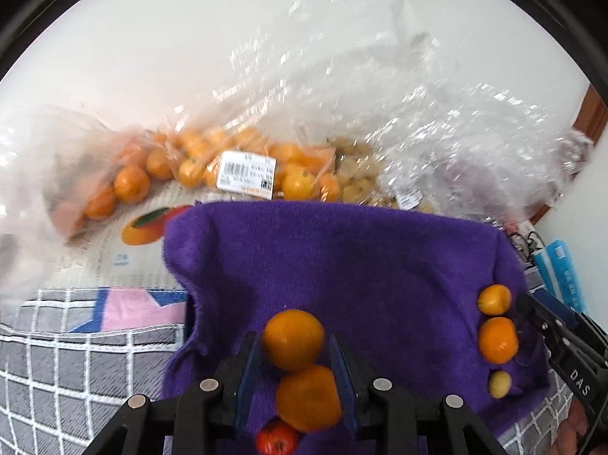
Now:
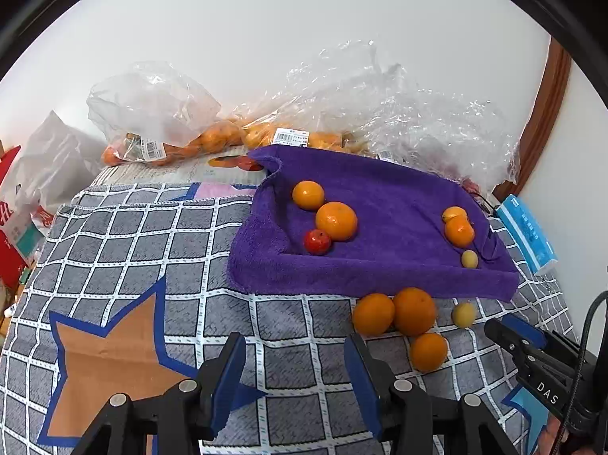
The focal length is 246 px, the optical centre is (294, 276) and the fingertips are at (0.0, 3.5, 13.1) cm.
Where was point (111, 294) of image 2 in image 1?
out of view
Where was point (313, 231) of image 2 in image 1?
[270, 438]
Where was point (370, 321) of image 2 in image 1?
out of view
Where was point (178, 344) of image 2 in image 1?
out of view
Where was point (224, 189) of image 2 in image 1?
[140, 302]
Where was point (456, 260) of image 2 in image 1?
[484, 384]
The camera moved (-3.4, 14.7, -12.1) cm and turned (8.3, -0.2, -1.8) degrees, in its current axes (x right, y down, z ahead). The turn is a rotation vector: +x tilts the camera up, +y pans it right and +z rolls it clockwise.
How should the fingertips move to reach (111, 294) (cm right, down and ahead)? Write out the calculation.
In image 1: out of view, so can't triangulate
Depth by eye ≈ 17.0 cm
Right of the camera ≈ -16.0 cm
Down from the camera ≈ 1.6 cm
From the fingertips = (right, down, depth) - fingertips = (-16.0, 1.6, 17.0) - (0.0, 3.5, 13.1) = (-16.0, -1.9, 3.9) cm
Between the fingers? no
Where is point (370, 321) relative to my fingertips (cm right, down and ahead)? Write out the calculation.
In image 1: out of view, so can't triangulate
Depth by eye ≈ 17.6 cm
Right of the camera ≈ 5.7 cm
Down from the camera ≈ 3.3 cm
From the fingertips = (right, down, depth) - fingertips = (5.7, 3.3, 17.6) - (0.0, 3.5, 13.1) = (5.7, -0.2, 4.5) cm
Between the fingers? no
